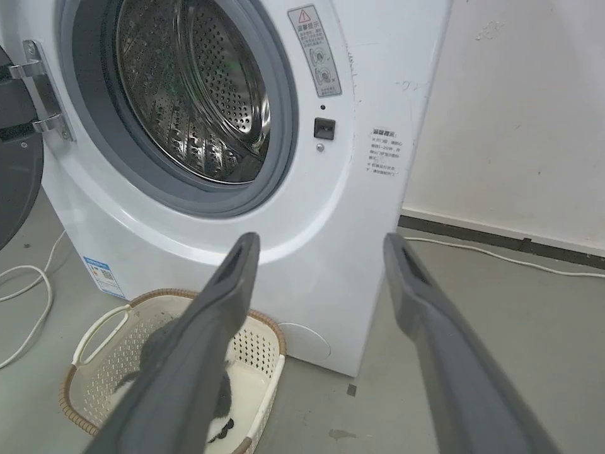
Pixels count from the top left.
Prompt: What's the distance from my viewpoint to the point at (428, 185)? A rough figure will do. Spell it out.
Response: Eight hundred sixty-seven millimetres.

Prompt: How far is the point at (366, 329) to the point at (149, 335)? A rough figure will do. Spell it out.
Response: Four hundred two millimetres.

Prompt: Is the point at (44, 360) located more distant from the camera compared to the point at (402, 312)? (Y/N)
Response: Y.

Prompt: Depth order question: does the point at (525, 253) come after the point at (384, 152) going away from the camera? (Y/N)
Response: Y.

